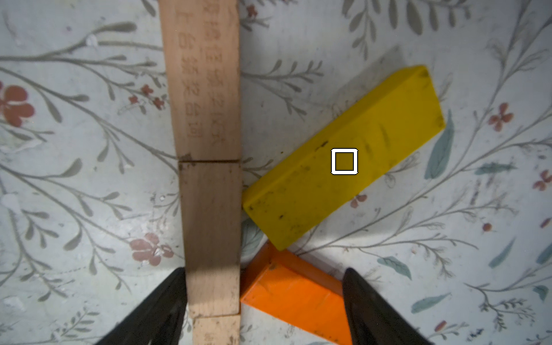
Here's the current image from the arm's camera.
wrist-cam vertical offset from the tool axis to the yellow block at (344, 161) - 5.4 cm up
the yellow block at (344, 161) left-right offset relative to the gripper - 3.2 cm to the right
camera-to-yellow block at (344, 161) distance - 8.3 cm
